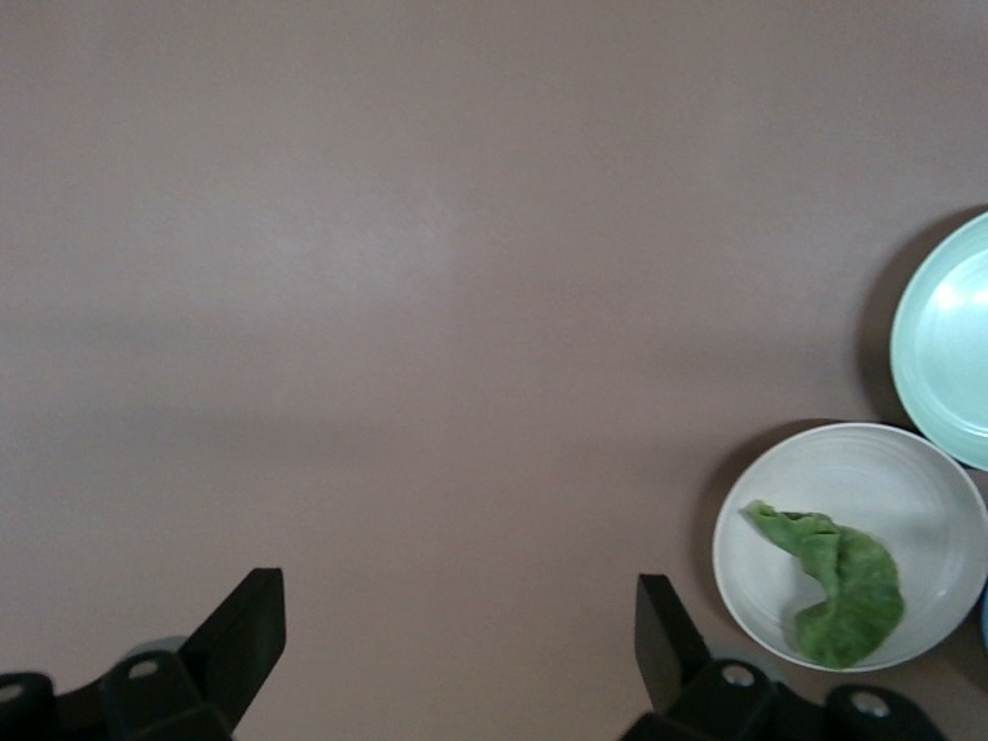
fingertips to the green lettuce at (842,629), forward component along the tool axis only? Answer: About 0.284 metres.
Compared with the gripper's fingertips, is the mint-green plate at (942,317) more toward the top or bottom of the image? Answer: Top.
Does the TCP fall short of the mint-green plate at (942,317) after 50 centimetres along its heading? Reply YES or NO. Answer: NO
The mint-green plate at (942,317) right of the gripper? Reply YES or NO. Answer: YES
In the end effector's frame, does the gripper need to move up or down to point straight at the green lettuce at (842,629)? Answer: Down.
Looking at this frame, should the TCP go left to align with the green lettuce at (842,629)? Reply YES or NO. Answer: NO
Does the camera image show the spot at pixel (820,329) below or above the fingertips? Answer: Above.
